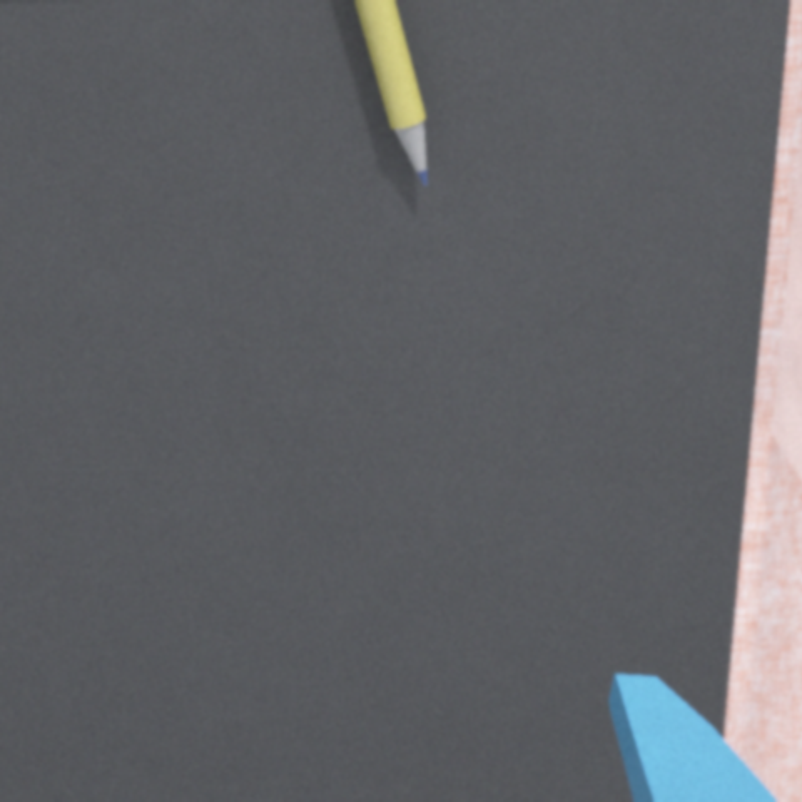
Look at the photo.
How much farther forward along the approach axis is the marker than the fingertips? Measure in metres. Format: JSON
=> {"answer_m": 0.246}
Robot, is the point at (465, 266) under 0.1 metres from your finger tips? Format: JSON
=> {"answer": false}
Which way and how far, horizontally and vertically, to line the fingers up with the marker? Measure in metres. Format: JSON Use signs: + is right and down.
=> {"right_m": 0.025, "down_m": -0.027}
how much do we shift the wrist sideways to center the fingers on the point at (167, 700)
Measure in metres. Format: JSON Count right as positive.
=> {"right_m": -0.078}
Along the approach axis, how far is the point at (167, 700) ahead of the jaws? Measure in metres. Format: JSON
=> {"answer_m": 0.258}
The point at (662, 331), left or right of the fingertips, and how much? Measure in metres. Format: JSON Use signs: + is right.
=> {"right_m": 0.129}
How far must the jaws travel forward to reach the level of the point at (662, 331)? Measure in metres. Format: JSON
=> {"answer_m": 0.260}
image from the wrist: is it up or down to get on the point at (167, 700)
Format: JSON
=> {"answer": "down"}
